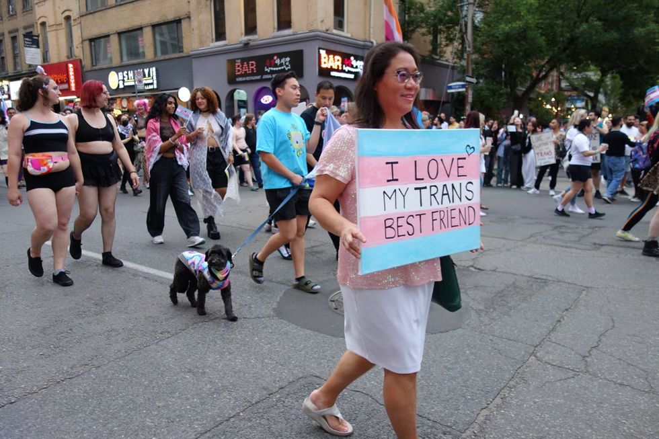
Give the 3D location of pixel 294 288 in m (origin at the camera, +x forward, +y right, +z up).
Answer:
(4.76, -0.33, -0.64)

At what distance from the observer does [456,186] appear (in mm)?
2223

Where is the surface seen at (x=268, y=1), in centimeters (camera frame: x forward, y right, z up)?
(2058, -247, 889)

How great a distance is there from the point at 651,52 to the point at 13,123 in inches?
1011

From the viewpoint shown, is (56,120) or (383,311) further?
(56,120)

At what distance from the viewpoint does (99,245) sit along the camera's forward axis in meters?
6.53

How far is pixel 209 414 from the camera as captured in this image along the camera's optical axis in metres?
2.64

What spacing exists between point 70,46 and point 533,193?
28679mm

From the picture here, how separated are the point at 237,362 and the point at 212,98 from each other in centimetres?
423

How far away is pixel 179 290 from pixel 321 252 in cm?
242

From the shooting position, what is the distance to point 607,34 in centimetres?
2139

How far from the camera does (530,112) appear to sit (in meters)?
29.5

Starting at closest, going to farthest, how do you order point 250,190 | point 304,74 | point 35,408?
1. point 35,408
2. point 250,190
3. point 304,74

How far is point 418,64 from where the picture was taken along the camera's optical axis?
216 centimetres

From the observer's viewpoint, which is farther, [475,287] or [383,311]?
[475,287]

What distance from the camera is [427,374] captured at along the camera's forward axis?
3.12 m

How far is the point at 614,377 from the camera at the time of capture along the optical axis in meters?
3.09

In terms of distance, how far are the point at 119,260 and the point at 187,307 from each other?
68.7 inches

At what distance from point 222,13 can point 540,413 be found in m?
23.1

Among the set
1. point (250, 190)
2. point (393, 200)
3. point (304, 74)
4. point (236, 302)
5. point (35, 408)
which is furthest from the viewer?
point (304, 74)

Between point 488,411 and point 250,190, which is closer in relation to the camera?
point 488,411

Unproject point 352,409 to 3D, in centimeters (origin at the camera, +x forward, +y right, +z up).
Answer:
(272, 12, -102)

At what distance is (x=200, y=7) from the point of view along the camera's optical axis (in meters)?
22.8
